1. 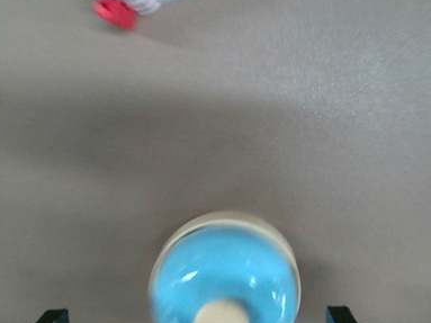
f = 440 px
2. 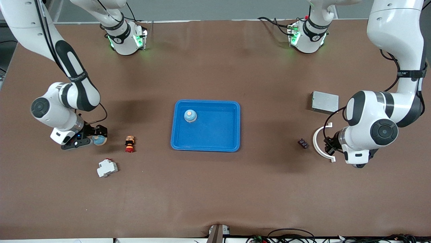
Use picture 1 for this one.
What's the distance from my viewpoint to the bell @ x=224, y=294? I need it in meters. 0.16
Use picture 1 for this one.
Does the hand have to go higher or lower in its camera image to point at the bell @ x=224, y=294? up
